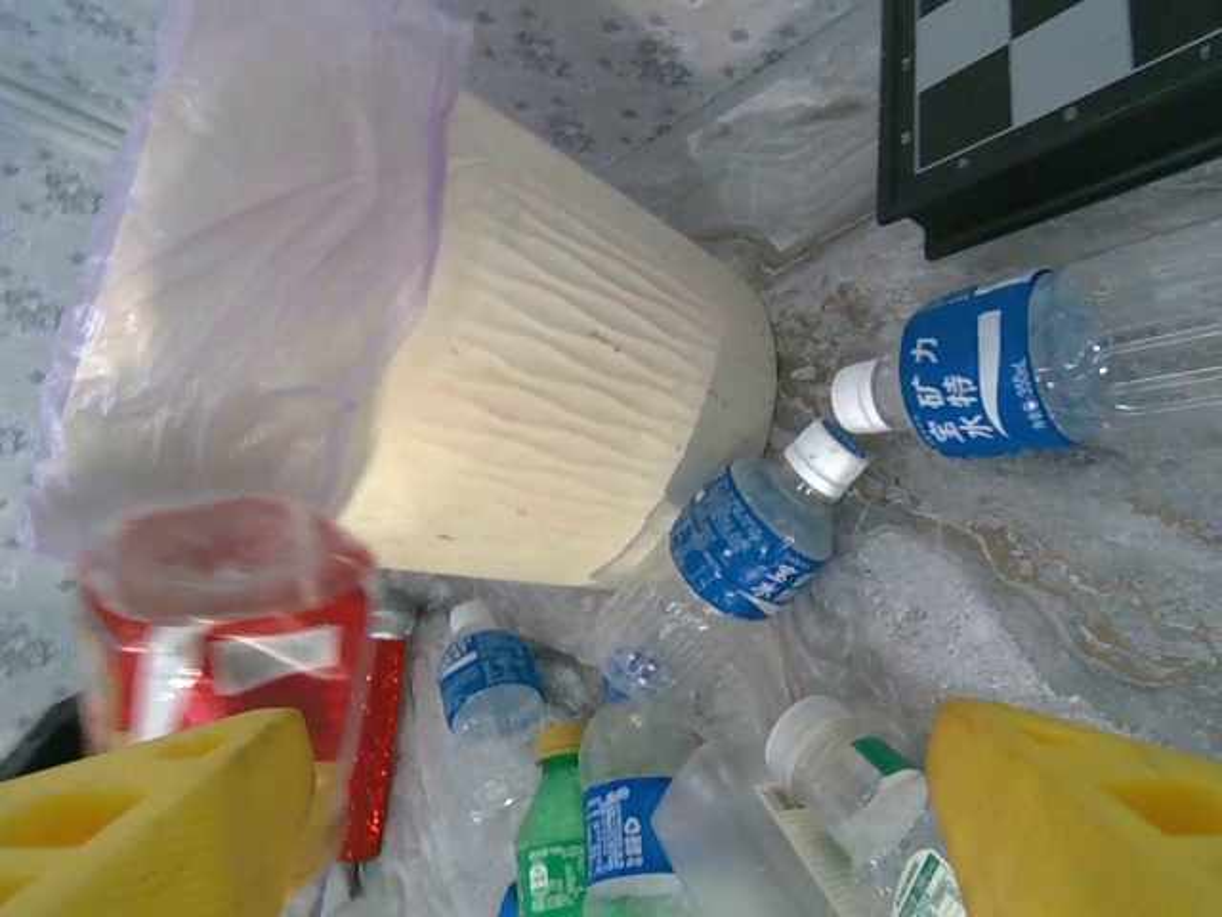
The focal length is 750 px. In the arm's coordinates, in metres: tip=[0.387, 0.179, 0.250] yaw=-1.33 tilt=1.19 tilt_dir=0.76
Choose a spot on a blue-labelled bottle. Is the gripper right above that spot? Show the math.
Blue-labelled bottle: pixel (749, 543)
Where the gripper would land: right of the picture
Gap right in the picture ≈ -0.120 m
Gap up in the picture ≈ 0.108 m
Picture right, in the arm's axes = (cos(yaw), sin(yaw)) = (cos(-1.33), sin(-1.33)) = (0.238, -0.971)
Picture up, in the arm's axes = (-sin(yaw), cos(yaw)) = (0.971, 0.238)
Move = gap right * picture right + gap up * picture up = -0.120 * (0.238, -0.971) + 0.108 * (0.971, 0.238) = (0.076, 0.142) m
Goal = tip + move = (0.387, 0.179) + (0.076, 0.142) = (0.463, 0.321) m
Length of the move = sqrt(0.076^2 + 0.142^2) = 0.161 m
Lined up (within 0.02 m)? 0.161 >= 0.02, so no
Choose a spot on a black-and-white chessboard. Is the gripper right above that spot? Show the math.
Black-and-white chessboard: pixel (1028, 109)
Where the gripper would land: right of the picture
Gap right in the picture ≈ 0.033 m (measured parallel to the ground, though from here the point appears left of the landing spot)
Gap up in the picture ≈ 0.236 m
Picture right, in the arm's axes = (cos(yaw), sin(yaw)) = (cos(-1.33), sin(-1.33)) = (0.238, -0.971)
Picture up, in the arm's axes = (-sin(yaw), cos(yaw)) = (0.971, 0.238)
Move = gap right * picture right + gap up * picture up = 0.033 * (0.238, -0.971) + 0.236 * (0.971, 0.238) = (0.237, 0.024) m
Goal = tip + move = (0.387, 0.179) + (0.237, 0.024) = (0.624, 0.203) m
Length of the move = sqrt(0.237^2 + 0.024^2) = 0.238 m
Lined up (within 0.02 m)? 0.238 >= 0.02, so no
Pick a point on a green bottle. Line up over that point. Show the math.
Green bottle: pixel (548, 845)
Where the gripper would land: right of the picture
Gap right in the picture ≈ -0.277 m
Gap up in the picture ≈ -0.003 m
Picture right, in the arm's axes = (cos(yaw), sin(yaw)) = (cos(-1.33), sin(-1.33)) = (0.238, -0.971)
Picture up, in the arm's axes = (-sin(yaw), cos(yaw)) = (0.971, 0.238)
Move = gap right * picture right + gap up * picture up = -0.277 * (0.238, -0.971) + (-0.003) * (0.971, 0.238) = (-0.069, 0.268) m
Goal = tip + move = (0.387, 0.179) + (-0.069, 0.268) = (0.318, 0.447) m
Length of the move = sqrt((-0.069)^2 + 0.268^2) = 0.277 m
Lined up before the move (within 0.02 m)? 0.277 >= 0.02, so no
